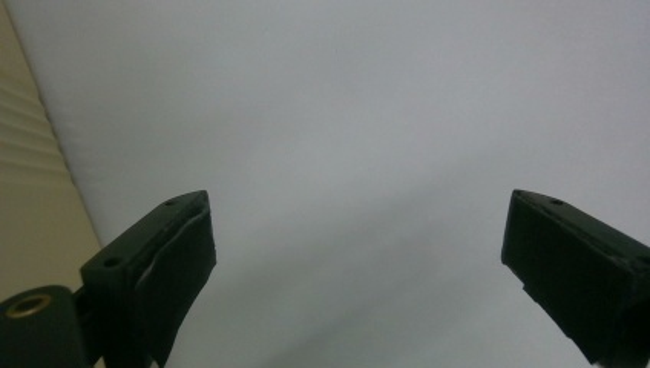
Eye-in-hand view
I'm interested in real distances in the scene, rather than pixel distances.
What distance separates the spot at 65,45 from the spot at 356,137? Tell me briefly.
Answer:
I'd say 17.0 centimetres.
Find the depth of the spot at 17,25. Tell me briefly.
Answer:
Around 17.7 centimetres.
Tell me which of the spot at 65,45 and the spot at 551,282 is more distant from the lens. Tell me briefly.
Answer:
That's the spot at 65,45.
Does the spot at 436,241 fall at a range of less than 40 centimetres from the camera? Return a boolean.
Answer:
True
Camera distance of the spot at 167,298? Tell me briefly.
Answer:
7.0 centimetres, roughly.
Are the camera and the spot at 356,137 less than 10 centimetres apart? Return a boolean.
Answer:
False
